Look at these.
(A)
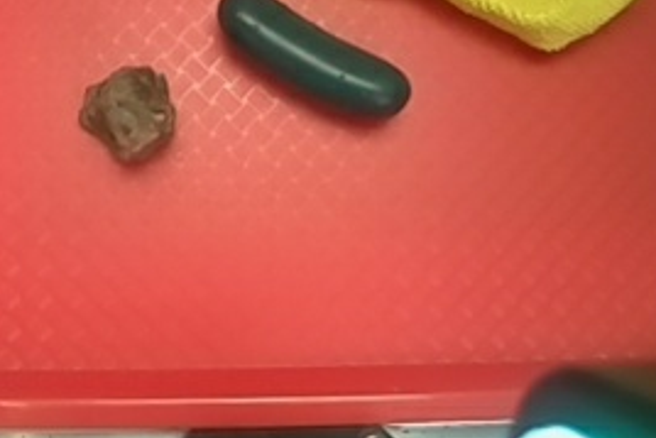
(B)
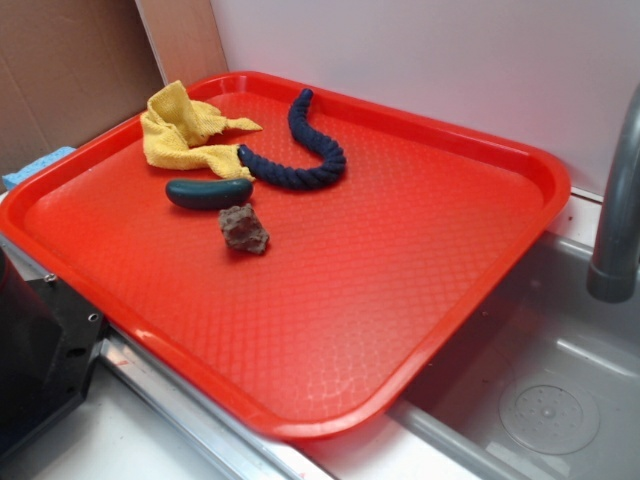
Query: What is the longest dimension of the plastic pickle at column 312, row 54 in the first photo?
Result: 0.071 m
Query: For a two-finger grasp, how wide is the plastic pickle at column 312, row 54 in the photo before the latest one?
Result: 0.022 m
